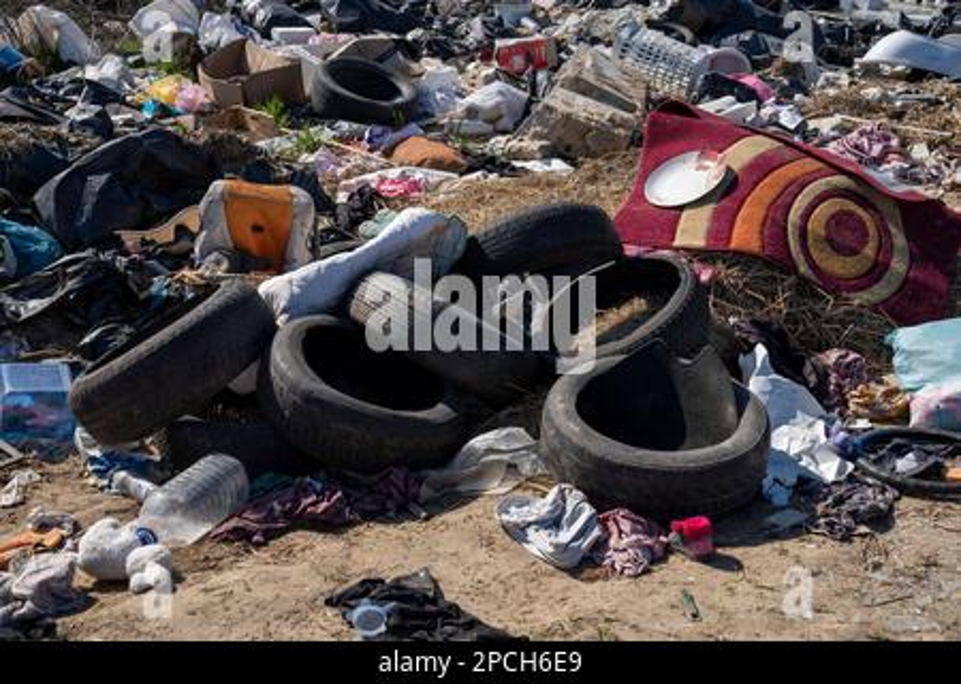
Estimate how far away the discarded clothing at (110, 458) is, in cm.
510.9
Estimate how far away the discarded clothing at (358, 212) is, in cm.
760.7
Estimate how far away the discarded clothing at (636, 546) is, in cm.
425.8
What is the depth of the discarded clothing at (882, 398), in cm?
541.8
